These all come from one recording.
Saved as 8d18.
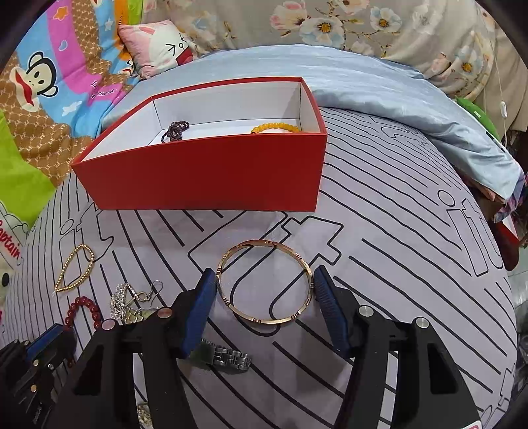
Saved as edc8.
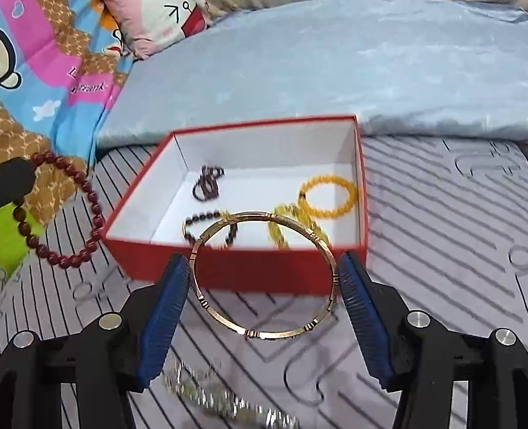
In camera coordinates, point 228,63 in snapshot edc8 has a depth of 24.3 inches.
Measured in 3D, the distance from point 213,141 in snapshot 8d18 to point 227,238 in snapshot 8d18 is 2.7 inches.
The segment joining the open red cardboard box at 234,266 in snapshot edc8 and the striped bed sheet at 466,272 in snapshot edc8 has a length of 7.7 inches.
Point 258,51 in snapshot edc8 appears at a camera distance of 25.3 inches.
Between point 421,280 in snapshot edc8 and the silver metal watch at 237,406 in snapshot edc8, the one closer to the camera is the silver metal watch at 237,406 in snapshot edc8.
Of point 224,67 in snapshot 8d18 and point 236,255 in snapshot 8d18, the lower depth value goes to point 236,255 in snapshot 8d18.
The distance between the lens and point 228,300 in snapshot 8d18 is 4.6 inches.
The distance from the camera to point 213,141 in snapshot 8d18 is 4.3 inches.
